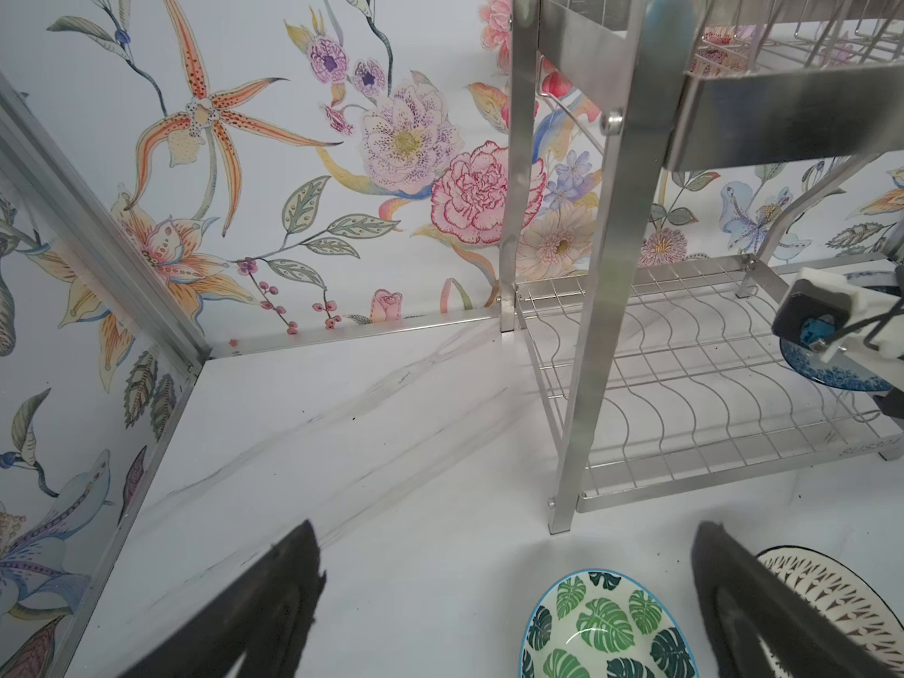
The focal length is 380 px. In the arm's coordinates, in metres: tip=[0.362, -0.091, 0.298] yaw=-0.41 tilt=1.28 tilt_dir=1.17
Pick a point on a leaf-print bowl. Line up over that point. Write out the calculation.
Leaf-print bowl: at (604, 629)
Spot straight below the gripper: below the picture
Offset right in the picture ≈ 0.080 m
Offset up in the picture ≈ 0.034 m
Picture right, in the arm's axes = (cos(yaw), sin(yaw)) = (cos(-0.41), sin(-0.41)) = (0.917, -0.399)
Picture up, in the arm's axes = (-sin(yaw), cos(yaw)) = (0.399, 0.917)
Move = offset right · picture right + offset up · picture up = 0.080 · (0.917, -0.399) + 0.034 · (0.399, 0.917) = (0.087, -0.001) m
Target = tip + move = (0.362, -0.091) + (0.087, -0.001) = (0.449, -0.092) m
Length of the move = √(0.087² + (-0.001)²) = 0.087 m
Lined up before moving (within 0.02 m)? 0.087 ≥ 0.02, so no
